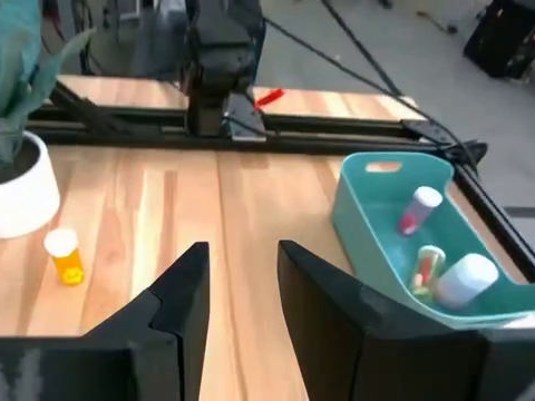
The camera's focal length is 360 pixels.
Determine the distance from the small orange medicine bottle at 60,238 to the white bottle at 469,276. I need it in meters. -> The distance is about 0.374 m.
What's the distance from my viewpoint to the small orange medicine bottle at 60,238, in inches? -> It's about 12.3 in away.
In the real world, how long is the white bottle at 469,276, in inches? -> around 2.4 in
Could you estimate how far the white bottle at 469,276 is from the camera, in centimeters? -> Roughly 33.4 cm.
